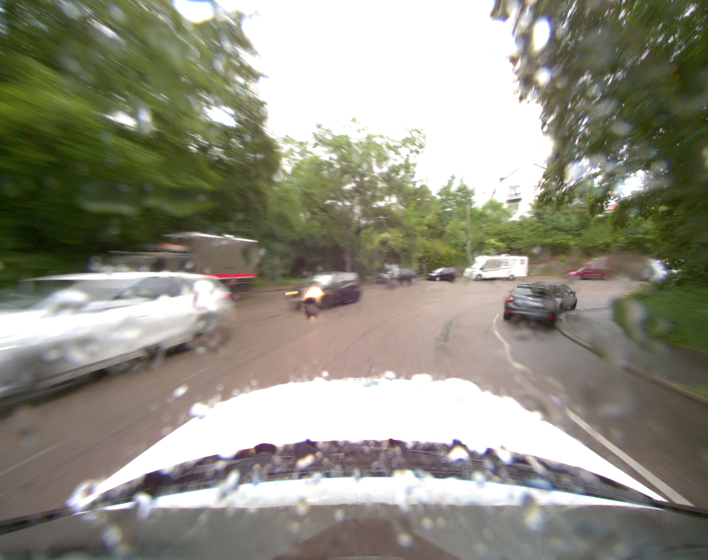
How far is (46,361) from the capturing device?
3182 millimetres

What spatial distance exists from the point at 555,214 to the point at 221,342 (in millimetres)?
45844

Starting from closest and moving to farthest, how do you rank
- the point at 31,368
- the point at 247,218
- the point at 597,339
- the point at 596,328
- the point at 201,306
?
the point at 31,368 < the point at 201,306 < the point at 597,339 < the point at 596,328 < the point at 247,218

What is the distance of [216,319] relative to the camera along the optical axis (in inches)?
230

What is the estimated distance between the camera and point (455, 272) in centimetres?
2902

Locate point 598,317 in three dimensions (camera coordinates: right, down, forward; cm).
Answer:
(996, 160, 1104)

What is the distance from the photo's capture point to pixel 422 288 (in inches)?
855

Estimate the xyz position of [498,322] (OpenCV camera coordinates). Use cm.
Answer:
(497, 156, 946)

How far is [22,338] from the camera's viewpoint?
3082 mm

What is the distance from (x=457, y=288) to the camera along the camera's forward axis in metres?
22.7

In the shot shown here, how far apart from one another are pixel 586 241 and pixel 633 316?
3594 centimetres

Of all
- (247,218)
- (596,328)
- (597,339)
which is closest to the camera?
(597,339)

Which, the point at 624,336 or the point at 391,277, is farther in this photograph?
the point at 391,277

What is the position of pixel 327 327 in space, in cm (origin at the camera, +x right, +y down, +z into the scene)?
(-86, 136, 736)

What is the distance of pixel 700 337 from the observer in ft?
18.8

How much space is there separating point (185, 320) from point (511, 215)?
168 ft

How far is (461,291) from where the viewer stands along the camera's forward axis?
66.4 feet

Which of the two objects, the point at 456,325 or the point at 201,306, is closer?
the point at 201,306

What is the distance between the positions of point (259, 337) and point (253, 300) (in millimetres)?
7426

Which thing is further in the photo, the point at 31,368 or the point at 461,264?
the point at 461,264

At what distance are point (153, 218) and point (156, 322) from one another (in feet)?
59.4

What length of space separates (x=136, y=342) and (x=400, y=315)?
7606mm

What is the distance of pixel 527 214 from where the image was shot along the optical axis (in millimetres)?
47108
